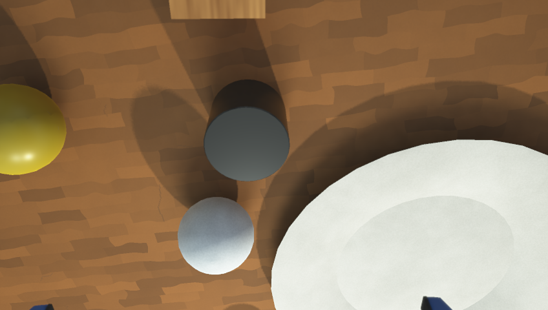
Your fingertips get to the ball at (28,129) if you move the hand 0.098 m to the left, 0.001 m up and 0.094 m forward.
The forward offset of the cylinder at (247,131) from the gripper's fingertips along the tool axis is 0.098 m.
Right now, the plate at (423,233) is 0.192 m from the gripper tips.
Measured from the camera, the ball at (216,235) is 0.210 m away.
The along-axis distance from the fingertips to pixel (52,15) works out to 0.129 m.
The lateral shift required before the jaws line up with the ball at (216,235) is 0.021 m to the left.
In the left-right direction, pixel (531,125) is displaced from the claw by 0.152 m to the right.
